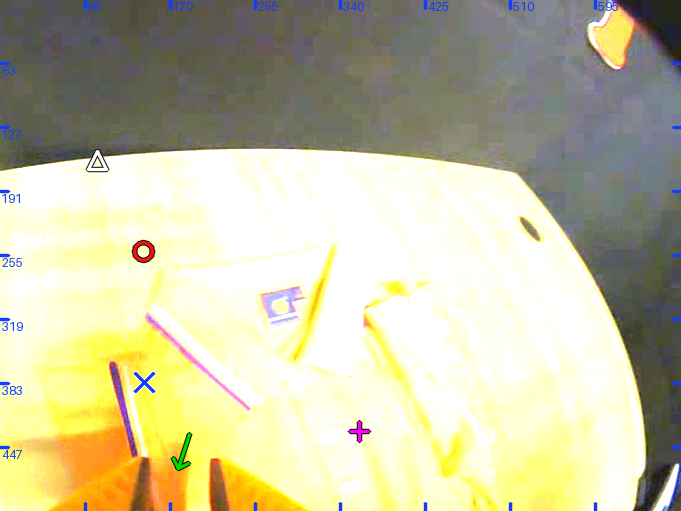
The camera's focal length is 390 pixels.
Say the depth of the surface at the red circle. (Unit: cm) 27.5 cm
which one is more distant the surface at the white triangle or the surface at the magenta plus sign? the surface at the white triangle
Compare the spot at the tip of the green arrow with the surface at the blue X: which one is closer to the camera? the spot at the tip of the green arrow
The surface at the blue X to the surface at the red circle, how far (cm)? 12.5 cm
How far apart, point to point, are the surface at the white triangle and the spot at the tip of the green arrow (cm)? 32.9 cm
